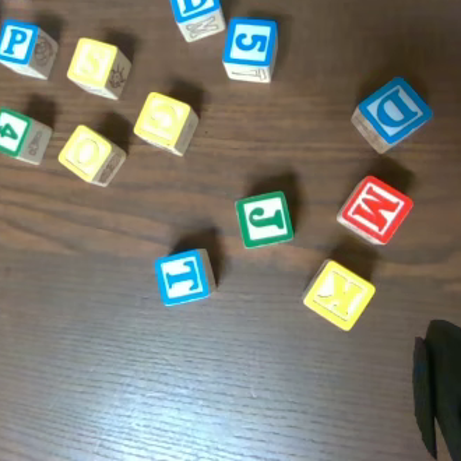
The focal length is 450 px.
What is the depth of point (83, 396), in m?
0.32
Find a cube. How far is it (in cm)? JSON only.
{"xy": [91, 155], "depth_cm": 30.4}
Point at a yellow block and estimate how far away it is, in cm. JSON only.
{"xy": [340, 294], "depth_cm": 26.0}
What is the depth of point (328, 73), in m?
0.30
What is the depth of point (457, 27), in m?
0.28
